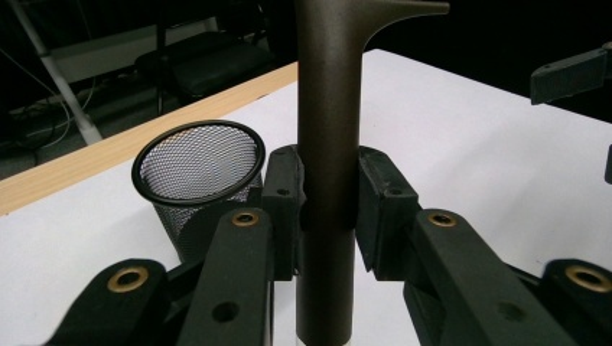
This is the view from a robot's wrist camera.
Operator: Assess if the surface at (171, 173) is at a larger distance from the camera than the comb handle @ (328, 144). Answer yes or no.
Robot: yes
Operator: From this vantage point, how far off is the surface at (134, 185)?
Robot: 0.197 meters
Operator: please estimate depth for the surface at (592, 170)
Robot: 0.342 meters
Operator: Estimate the distance between the camera and the surface at (547, 113).
Robot: 0.426 meters
Operator: What depth would a depth sensor at the camera report for the surface at (292, 264)?
Robot: 0.075 meters
Operator: How far is the surface at (374, 68) from where the picture was taken?
Robot: 0.530 meters
Operator: Depth of the surface at (319, 48) from the viewer?
Robot: 0.077 meters
